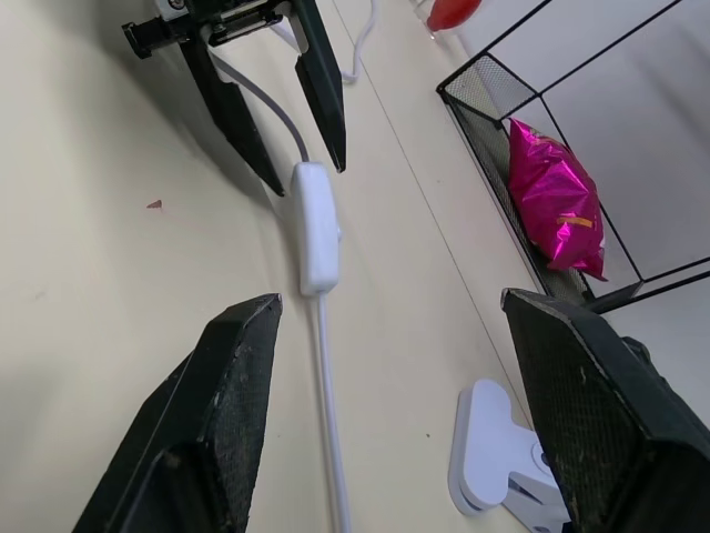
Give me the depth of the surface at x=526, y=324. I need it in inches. 3.7 in
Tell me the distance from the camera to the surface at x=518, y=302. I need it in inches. 3.9 in
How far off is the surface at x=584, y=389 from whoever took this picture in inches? 2.7 in
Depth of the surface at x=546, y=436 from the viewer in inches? 3.2 in
